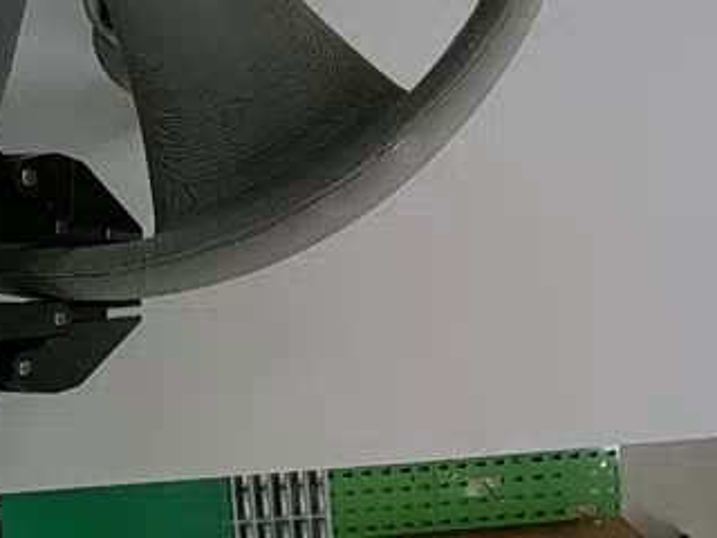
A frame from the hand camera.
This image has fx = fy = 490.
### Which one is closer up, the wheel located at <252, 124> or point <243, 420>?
wheel located at <252, 124>

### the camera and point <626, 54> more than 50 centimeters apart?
No.

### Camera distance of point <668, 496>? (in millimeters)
1367

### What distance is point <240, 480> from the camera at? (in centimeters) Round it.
109

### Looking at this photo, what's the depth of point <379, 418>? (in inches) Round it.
14

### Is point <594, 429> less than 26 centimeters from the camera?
No.

